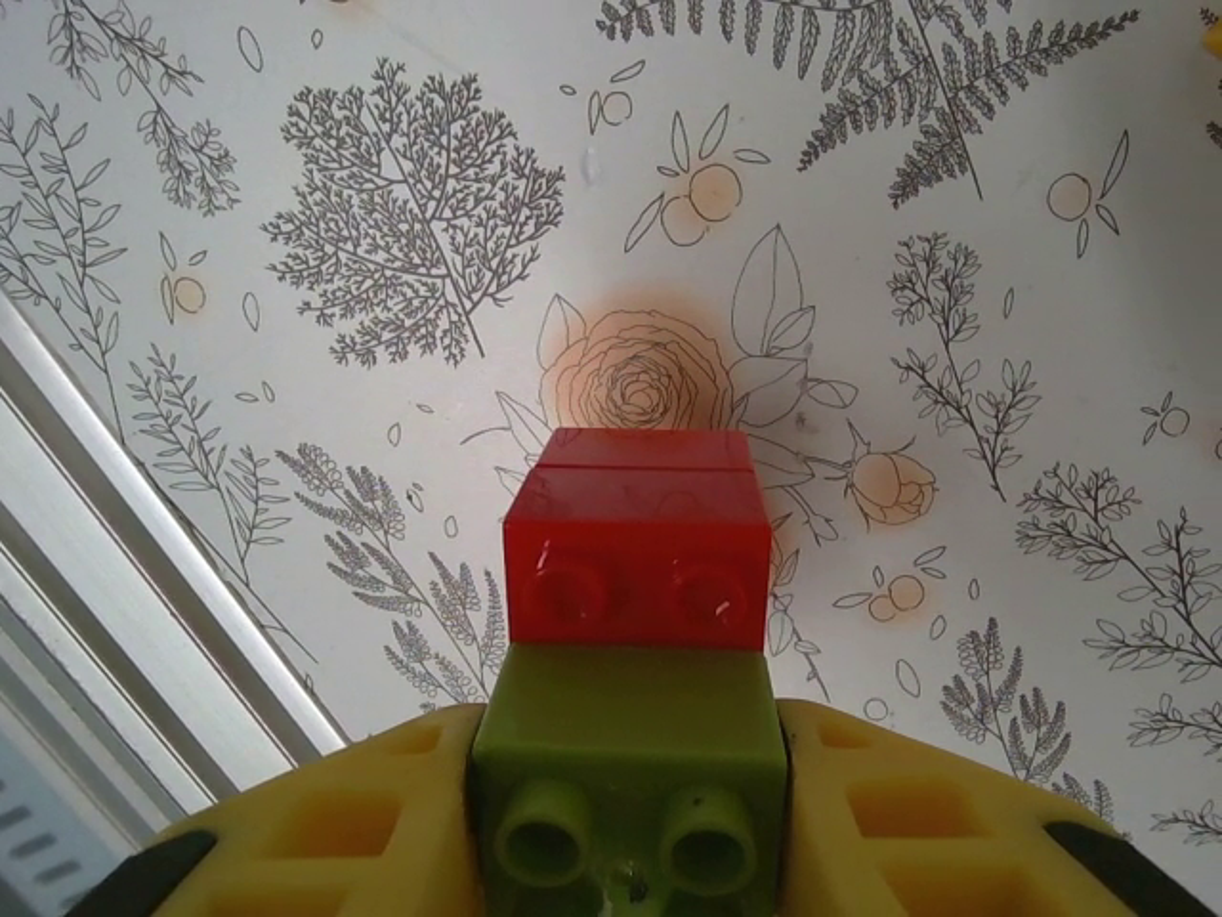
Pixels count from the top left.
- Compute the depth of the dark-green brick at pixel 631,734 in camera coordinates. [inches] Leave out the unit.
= 3.1
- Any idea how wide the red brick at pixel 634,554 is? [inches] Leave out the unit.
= 1.3
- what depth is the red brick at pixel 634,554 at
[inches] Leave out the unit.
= 3.6
